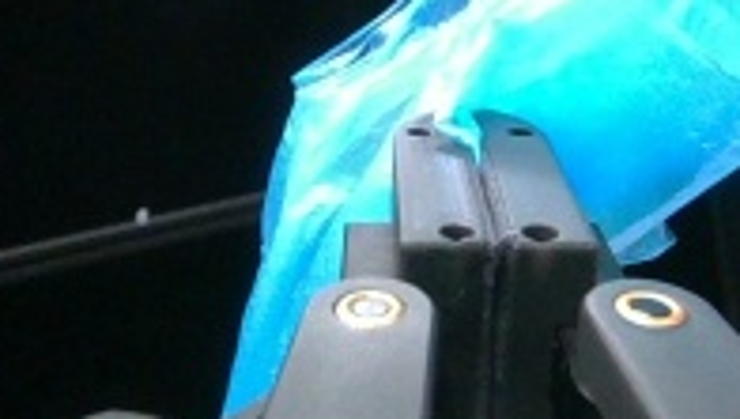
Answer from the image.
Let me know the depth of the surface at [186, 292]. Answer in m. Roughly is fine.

Around 1.25 m.

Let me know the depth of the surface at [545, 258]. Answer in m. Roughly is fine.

Around 0.08 m.

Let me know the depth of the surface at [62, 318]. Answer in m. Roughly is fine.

Around 1.16 m.

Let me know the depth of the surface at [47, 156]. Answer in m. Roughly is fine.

Around 1.15 m.

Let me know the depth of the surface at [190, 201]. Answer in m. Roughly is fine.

Around 1.25 m.

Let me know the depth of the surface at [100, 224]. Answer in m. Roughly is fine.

Around 1.19 m.

